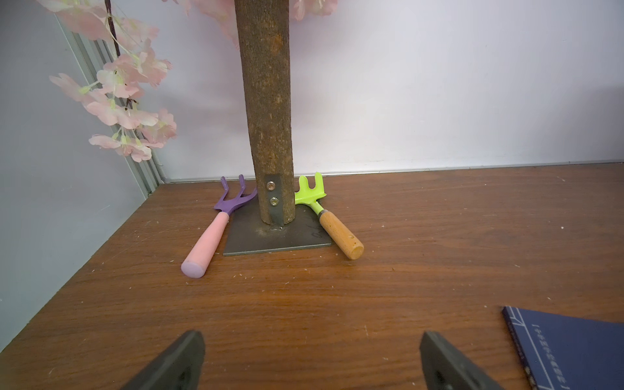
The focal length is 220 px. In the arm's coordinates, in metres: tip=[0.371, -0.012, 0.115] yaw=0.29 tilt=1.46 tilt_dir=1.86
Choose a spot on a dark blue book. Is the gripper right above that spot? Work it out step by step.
Dark blue book: pixel (566, 364)
Where the gripper would land: below the picture
Offset right in the picture: about 0.205 m
Offset up in the picture: about 0.027 m
Picture right, in the arm's axes = (cos(yaw), sin(yaw)) = (cos(0.29), sin(0.29)) = (0.958, 0.286)
Picture up, in the arm's axes = (-sin(yaw), cos(yaw)) = (-0.286, 0.958)
Move = offset right * picture right + offset up * picture up = 0.205 * (0.958, 0.286) + 0.027 * (-0.286, 0.958) = (0.189, 0.084) m
Goal = tip + move = (0.371, -0.012) + (0.189, 0.084) = (0.560, 0.072) m
Distance to move = sqrt(0.189^2 + 0.084^2) = 0.207 m
Lined up (within 0.02 m)? 0.207 >= 0.02, so no
